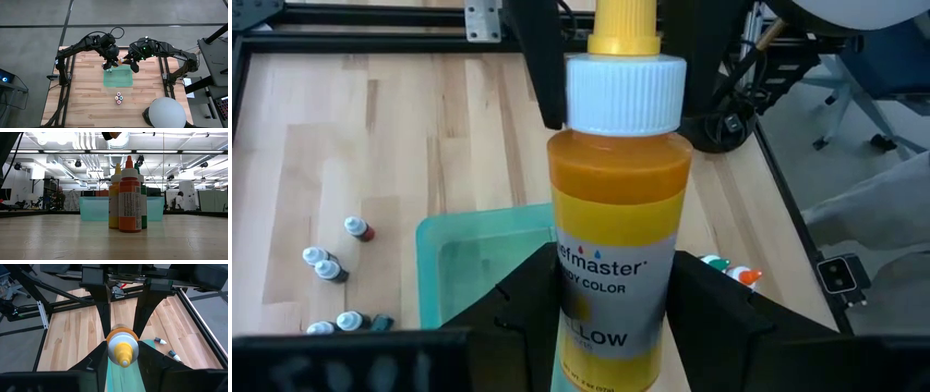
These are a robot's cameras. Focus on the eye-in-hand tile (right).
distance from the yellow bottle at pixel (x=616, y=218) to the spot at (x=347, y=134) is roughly 49.4 cm
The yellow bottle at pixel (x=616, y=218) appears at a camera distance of 7.5 cm.
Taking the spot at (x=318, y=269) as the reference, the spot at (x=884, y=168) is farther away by 152.1 cm.
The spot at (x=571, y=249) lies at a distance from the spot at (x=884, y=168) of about 240.4 cm.
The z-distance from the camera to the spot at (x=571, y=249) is 8.4 cm.
